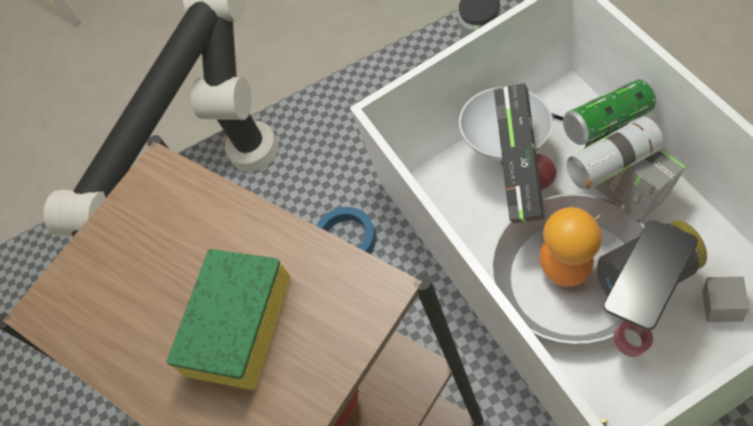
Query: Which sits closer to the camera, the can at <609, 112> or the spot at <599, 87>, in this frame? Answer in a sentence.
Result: It's the can at <609, 112>.
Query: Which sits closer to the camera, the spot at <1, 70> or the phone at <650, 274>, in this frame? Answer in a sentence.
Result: It's the phone at <650, 274>.
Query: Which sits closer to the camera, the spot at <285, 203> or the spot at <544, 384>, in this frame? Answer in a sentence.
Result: It's the spot at <544, 384>.
